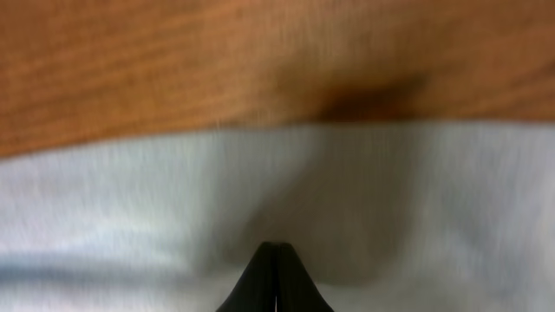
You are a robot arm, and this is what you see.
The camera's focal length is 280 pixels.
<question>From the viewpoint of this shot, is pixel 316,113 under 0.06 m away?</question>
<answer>no</answer>
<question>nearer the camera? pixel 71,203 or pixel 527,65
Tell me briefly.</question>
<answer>Comparing pixel 71,203 with pixel 527,65, the nearer to the camera is pixel 527,65.</answer>
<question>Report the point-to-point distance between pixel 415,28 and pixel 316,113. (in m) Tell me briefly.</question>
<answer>The vector from pixel 415,28 to pixel 316,113 has a length of 0.037 m.</answer>
